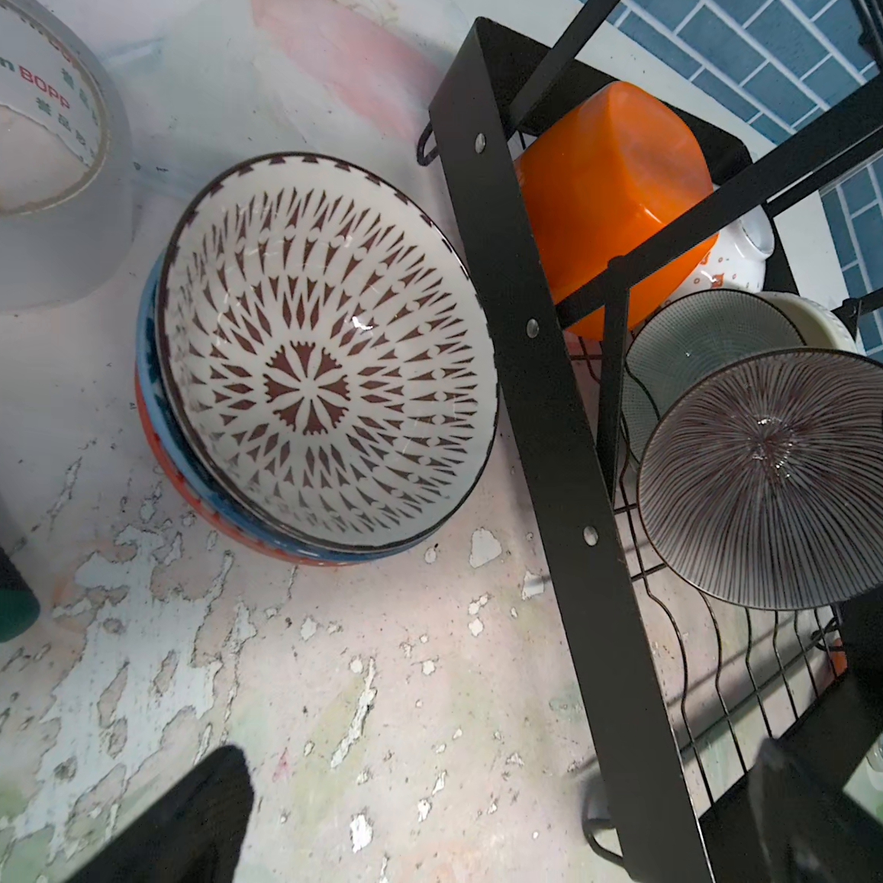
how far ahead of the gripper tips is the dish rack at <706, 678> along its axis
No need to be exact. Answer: 18 cm from the fingertips.
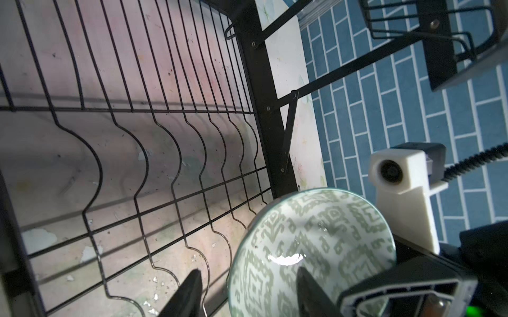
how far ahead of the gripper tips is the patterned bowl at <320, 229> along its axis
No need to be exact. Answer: 3 cm from the fingertips.
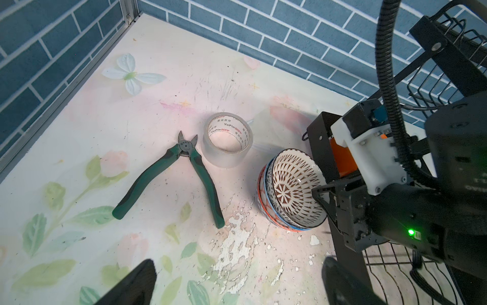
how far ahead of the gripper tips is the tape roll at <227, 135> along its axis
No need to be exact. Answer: 30 cm from the fingertips.
